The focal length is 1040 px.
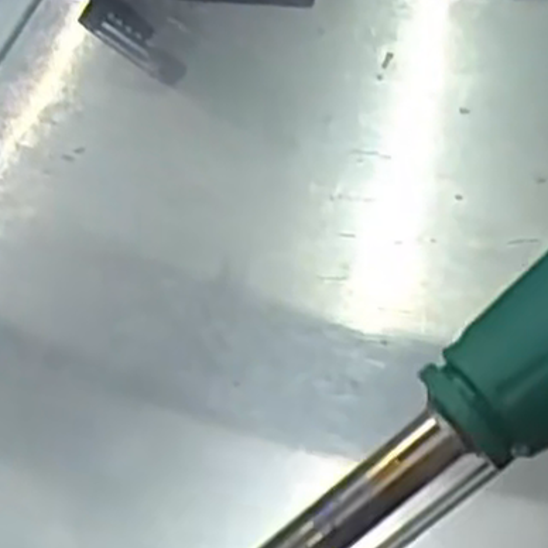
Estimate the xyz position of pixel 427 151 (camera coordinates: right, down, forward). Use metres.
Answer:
(0.066, -0.053, 0.448)

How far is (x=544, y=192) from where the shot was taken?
1.400 ft

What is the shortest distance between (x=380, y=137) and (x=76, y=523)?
0.211m

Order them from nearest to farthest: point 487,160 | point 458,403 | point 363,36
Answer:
point 458,403 < point 487,160 < point 363,36

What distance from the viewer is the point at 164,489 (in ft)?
1.144

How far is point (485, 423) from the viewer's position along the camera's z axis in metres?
0.221

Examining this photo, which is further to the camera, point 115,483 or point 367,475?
point 115,483

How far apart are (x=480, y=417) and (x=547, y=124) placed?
269mm

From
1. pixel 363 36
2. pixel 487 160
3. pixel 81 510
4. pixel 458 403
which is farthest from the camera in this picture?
pixel 363 36

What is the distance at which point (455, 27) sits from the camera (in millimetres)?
504

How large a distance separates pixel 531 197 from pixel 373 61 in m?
0.114

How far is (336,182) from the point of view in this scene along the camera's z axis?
0.440 metres

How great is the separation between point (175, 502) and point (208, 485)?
1.2 centimetres

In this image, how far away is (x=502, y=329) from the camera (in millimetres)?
226

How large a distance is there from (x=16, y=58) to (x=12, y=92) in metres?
0.032

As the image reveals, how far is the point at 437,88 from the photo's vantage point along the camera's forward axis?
477 millimetres

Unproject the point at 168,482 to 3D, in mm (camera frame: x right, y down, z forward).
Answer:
(-35, 69, 350)

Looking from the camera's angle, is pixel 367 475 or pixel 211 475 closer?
pixel 367 475

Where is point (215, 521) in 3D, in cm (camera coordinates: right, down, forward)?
(-1.9, 8.0, 34.0)

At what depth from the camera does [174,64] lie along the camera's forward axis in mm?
698

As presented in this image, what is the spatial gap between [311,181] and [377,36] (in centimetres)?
11.1

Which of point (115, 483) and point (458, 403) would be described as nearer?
point (458, 403)

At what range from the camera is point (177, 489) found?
1.144 feet
